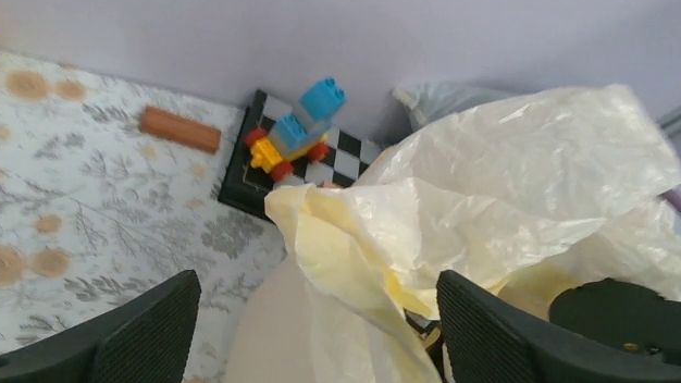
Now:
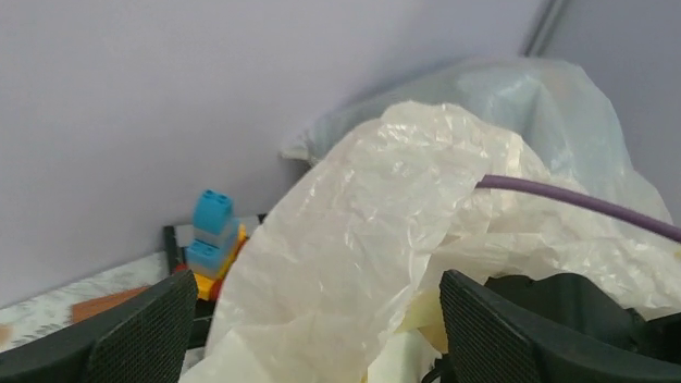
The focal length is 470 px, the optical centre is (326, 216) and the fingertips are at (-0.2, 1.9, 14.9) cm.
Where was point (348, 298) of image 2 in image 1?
[529, 201]
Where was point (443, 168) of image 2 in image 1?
[652, 154]
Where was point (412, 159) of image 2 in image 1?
[624, 132]
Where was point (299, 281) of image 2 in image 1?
[491, 167]
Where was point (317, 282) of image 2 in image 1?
[507, 177]
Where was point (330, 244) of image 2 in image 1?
[536, 154]
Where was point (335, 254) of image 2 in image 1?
[539, 163]
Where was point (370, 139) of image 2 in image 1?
[595, 96]
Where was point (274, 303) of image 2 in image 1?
[451, 177]
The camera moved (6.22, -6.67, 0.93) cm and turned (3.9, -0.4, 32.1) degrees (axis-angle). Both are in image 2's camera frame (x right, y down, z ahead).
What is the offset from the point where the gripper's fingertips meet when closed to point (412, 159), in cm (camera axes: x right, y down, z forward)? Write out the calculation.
Same point in image 1: (624, 132)
Lens distortion: small
With the camera's turn undone = (624, 132) rotated by (-3.9, 0.4, -32.1) degrees = (542, 20)
Disparity in y = 20 - 159 = -139 px
Pixels from centre = 20 - 216 = -196 px
Depth = (focal length * move down - pixels from centre * move ahead) / disparity = (470 * (-6.67) - (-196) * 0.93) / (-139) = (-3134.9 - (-182.28)) / (-139) = -2952.62 / (-139) = 21.2 cm
Right of the camera = (x - centre x) * depth / focal length = (412 - 326) * 21.2 / 470 = 3.9 cm
Down from the camera = (y - centre y) * depth / focal length = (159 - 216) * 21.2 / 470 = -2.6 cm
Offset = (right, down, depth) - fingertips = (3.9, -2.6, 21.2) - (-0.2, 1.9, 14.9) = (4.1, -4.5, 6.3) cm
Between the fingers? no
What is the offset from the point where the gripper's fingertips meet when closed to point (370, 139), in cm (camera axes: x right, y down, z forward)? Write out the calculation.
Same point in image 1: (595, 96)
Lens distortion: small
With the camera's turn undone = (595, 96) rotated by (-3.9, 0.4, -32.1) degrees = (498, 6)
Disparity in y = 6 - 139 = -133 px
Pixels from centre = 6 - 216 = -210 px
Depth = (focal length * move down - pixels from centre * move ahead) / disparity = (470 * (-6.67) - (-210) * 0.93) / (-133) = (-3134.9 - (-195.3)) / (-133) = -2939.6 / (-133) = 22.1 cm
Right of the camera = (x - centre x) * depth / focal length = (370 - 326) * 22.1 / 470 = 2.1 cm
Down from the camera = (y - centre y) * depth / focal length = (139 - 216) * 22.1 / 470 = -3.6 cm
Offset = (right, down, depth) - fingertips = (2.1, -3.6, 22.1) - (-0.2, 1.9, 14.9) = (2.3, -5.5, 7.2) cm
Between the fingers? no
